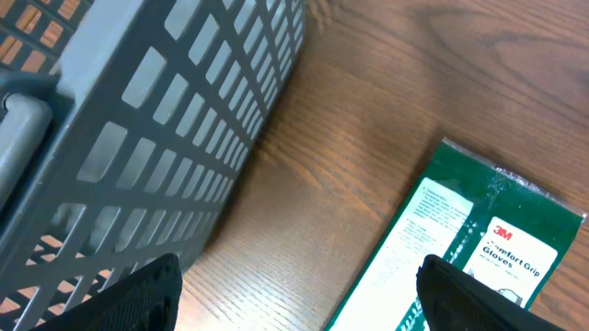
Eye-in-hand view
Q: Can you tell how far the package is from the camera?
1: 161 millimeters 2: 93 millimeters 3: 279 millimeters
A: 3
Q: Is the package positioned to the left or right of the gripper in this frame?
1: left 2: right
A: 2
